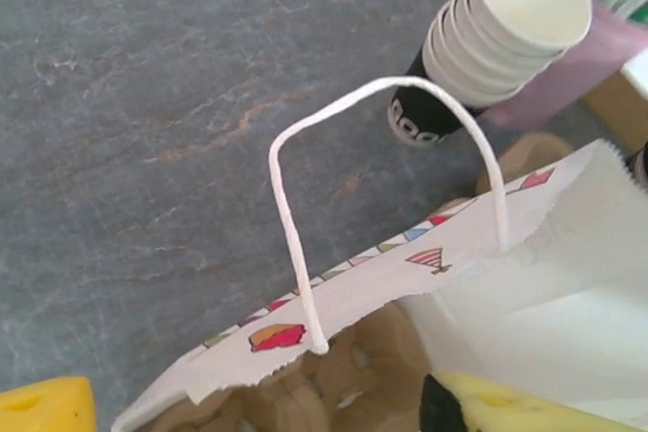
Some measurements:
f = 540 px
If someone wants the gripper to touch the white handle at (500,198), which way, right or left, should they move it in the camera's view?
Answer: right
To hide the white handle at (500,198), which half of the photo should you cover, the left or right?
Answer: right
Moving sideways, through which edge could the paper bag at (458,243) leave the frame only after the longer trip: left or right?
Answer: left
